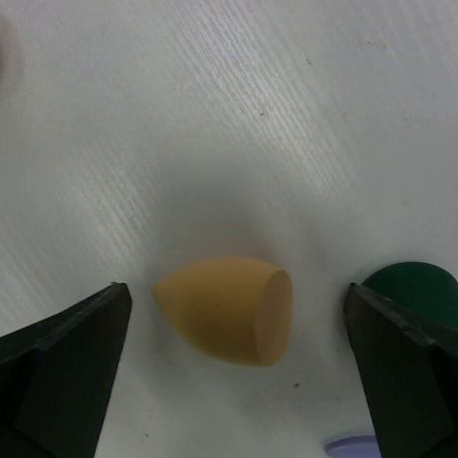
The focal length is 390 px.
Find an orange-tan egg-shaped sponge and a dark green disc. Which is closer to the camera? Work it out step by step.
Orange-tan egg-shaped sponge: pixel (227, 310), depth ≈ 13.2 cm
Dark green disc: pixel (417, 293), depth ≈ 16.4 cm
Depths: 13.2 < 16.4
Answer: orange-tan egg-shaped sponge
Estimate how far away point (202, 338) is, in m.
0.14
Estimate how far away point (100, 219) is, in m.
0.16
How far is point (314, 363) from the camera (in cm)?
17.3
